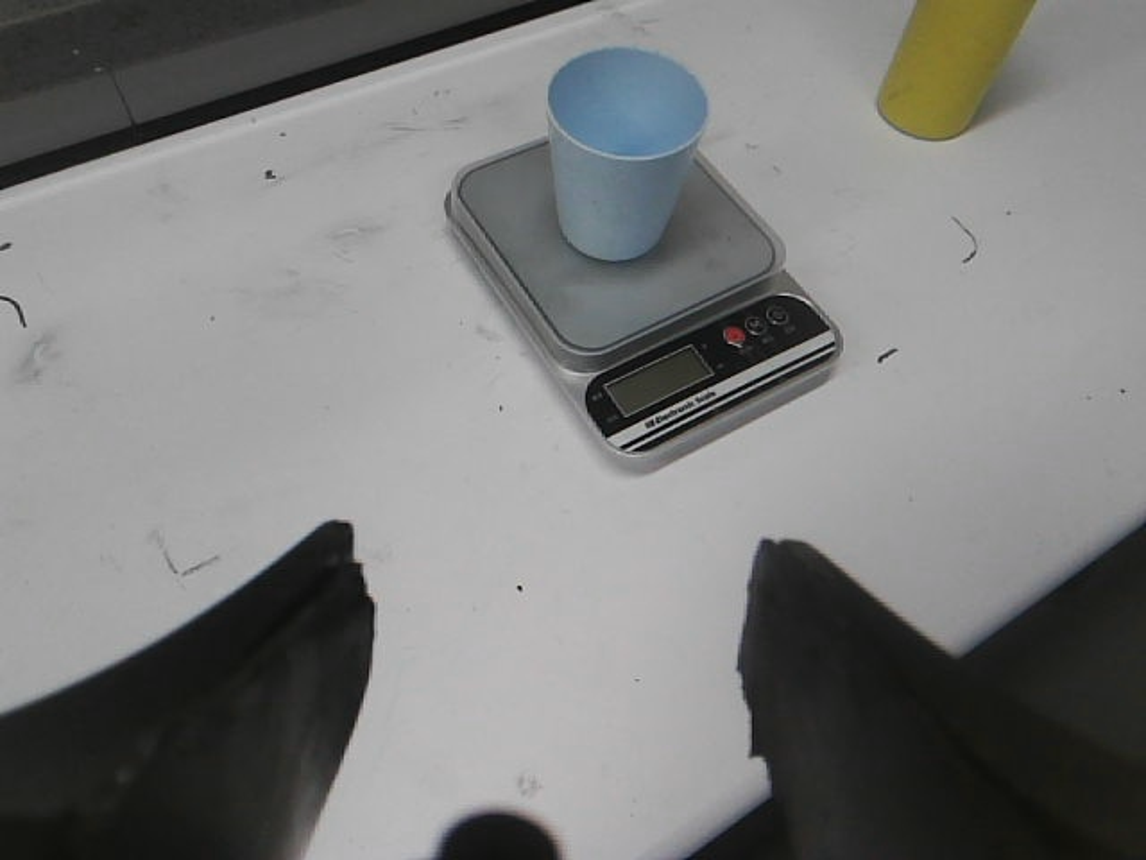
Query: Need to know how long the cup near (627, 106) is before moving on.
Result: The length of the cup near (627, 106) is about 10.0 centimetres.
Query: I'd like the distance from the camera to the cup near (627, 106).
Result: The cup near (627, 106) sits 43.2 centimetres from the camera.
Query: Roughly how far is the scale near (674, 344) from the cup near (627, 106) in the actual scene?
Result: From the scale near (674, 344) to the cup near (627, 106) it is 12.0 centimetres.
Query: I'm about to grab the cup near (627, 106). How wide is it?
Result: To grasp the cup near (627, 106), the gripper must open about 6.6 centimetres.
